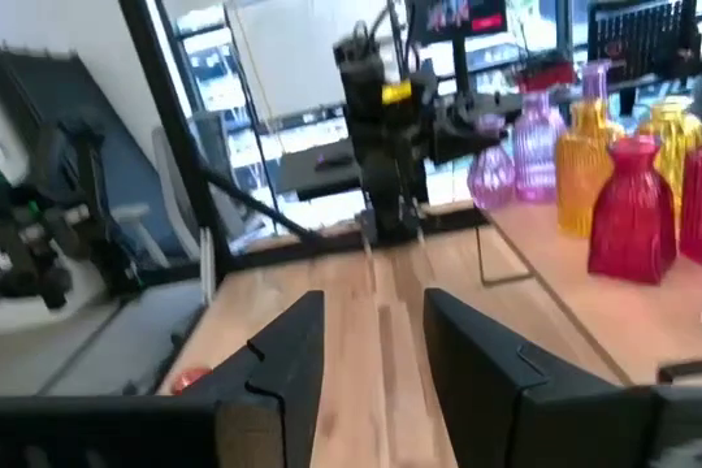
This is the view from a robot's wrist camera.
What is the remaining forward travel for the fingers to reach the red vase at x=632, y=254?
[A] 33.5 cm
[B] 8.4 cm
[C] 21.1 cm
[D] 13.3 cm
[C]
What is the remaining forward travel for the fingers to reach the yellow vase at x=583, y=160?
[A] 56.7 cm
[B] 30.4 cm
[B]
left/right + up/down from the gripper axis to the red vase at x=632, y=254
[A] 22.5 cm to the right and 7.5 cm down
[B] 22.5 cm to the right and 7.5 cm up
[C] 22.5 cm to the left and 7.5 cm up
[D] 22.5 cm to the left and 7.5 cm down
[A]
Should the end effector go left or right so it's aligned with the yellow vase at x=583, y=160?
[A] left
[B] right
[B]
